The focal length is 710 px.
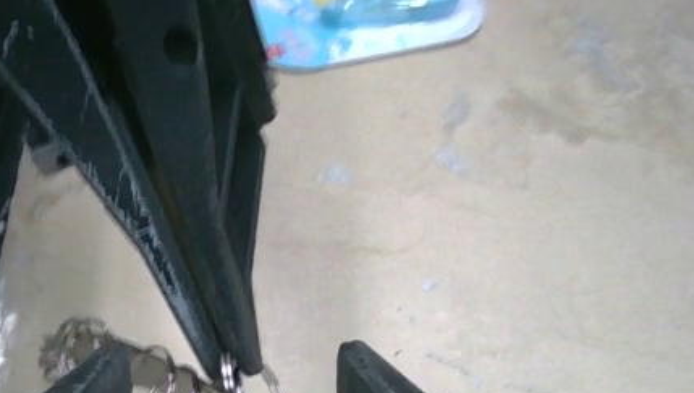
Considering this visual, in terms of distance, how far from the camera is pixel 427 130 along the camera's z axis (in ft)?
1.45

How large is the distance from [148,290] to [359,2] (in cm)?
24.4

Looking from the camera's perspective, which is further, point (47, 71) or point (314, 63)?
point (314, 63)

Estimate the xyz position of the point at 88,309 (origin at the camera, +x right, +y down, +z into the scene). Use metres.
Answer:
(-0.130, 0.056, 0.335)

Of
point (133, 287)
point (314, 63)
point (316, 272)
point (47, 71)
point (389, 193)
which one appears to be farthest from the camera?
point (314, 63)

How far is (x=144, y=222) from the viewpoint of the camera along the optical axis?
0.16 metres

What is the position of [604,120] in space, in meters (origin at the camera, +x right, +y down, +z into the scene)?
(0.155, -0.045, 0.468)

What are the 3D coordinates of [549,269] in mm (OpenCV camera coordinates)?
(106, 40, 393)

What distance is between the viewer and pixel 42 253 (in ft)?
1.15

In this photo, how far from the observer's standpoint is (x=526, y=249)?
39.9 cm

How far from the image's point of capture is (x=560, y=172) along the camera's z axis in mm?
437

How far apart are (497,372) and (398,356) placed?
4.9 cm

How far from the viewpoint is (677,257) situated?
0.41 metres

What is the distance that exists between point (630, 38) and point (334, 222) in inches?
10.28

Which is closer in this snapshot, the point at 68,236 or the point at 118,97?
the point at 118,97

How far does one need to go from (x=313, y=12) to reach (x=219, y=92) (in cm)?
30.4

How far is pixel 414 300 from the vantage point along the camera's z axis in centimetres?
36.9

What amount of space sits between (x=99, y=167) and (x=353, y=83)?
0.31 m

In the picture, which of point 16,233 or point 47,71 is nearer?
point 47,71

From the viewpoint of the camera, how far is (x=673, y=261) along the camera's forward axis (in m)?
0.41

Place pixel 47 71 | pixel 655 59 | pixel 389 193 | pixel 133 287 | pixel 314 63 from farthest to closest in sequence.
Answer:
pixel 655 59
pixel 314 63
pixel 389 193
pixel 133 287
pixel 47 71

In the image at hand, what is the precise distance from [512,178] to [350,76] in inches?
4.63

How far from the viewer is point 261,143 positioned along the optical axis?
0.22 meters
